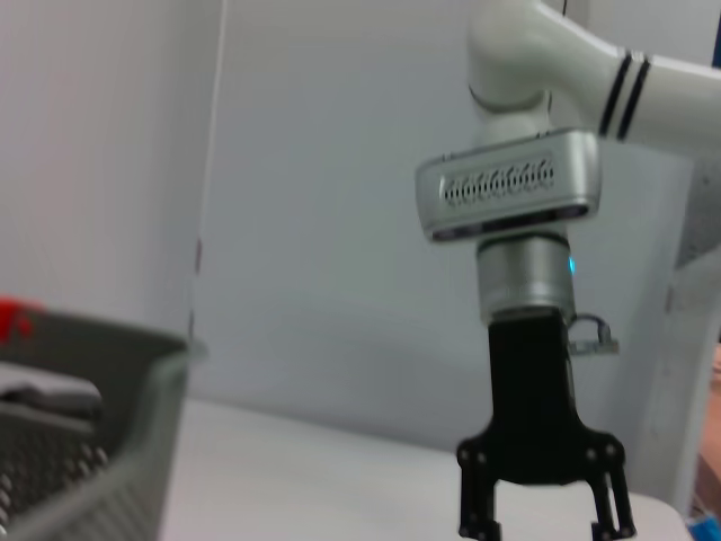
The spot at [96, 165] and the spot at [141, 440] differ in depth, and the closer of them is the spot at [141, 440].
The spot at [464, 139] is at a depth of 0.780m.
From the lens, the spot at [245, 59] is about 0.816m away.
The scene depth at the spot at [355, 480] is 0.671m.
The camera is separated from the spot at [572, 519] by 0.651m.
